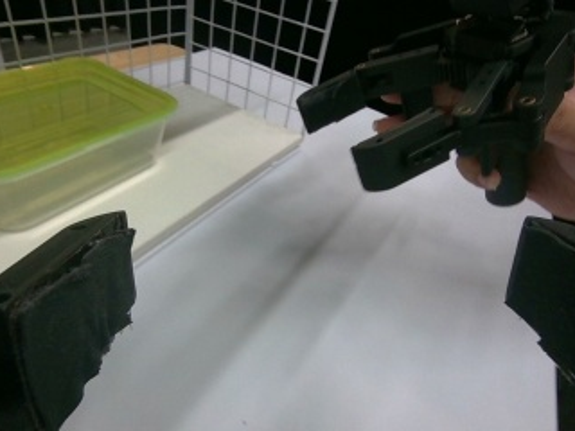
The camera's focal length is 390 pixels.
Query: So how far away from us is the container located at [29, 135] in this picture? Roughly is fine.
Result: Looks like 299 mm.
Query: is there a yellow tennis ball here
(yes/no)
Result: no
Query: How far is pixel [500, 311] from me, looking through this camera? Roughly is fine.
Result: Somewhere near 279 mm.
